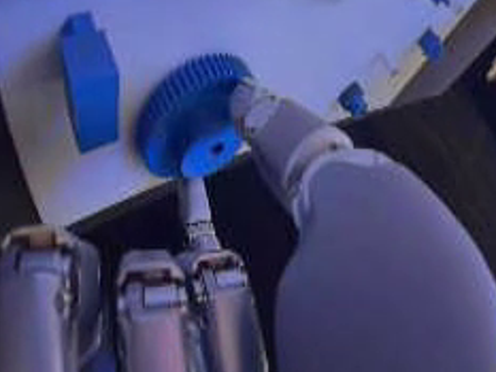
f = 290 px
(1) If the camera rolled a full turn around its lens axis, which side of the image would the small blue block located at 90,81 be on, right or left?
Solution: Left
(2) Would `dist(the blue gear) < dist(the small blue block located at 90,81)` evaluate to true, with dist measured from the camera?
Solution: No
